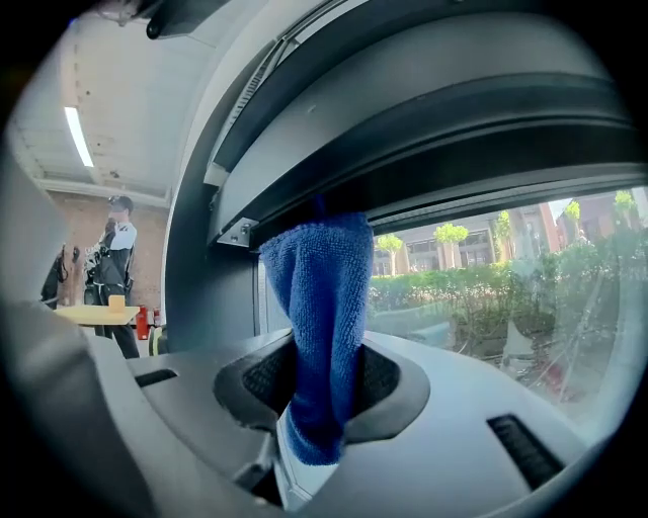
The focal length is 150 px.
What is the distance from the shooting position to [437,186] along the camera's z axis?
68 millimetres

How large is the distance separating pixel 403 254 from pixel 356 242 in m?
0.069

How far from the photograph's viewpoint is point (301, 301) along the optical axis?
77mm

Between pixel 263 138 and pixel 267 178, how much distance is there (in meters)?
0.049

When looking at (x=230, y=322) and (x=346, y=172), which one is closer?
(x=346, y=172)

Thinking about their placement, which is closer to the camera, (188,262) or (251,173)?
(251,173)

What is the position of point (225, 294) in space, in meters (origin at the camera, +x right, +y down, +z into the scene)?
(-0.127, 0.050, 0.172)

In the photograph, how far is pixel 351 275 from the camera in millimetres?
74

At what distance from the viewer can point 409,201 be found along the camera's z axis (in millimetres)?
84

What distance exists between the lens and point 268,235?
0.563 feet

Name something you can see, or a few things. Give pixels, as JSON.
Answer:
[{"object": "dark grey frame rail", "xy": [425, 153]}]

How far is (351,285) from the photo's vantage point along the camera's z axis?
7.3 cm

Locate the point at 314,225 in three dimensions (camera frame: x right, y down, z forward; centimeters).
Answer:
(-0.6, -1.7, 8.2)

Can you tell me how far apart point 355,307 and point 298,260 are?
3.8 cm

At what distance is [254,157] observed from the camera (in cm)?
9.3

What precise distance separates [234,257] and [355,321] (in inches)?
7.17

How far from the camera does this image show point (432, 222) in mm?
102

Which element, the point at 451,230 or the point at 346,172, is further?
the point at 451,230
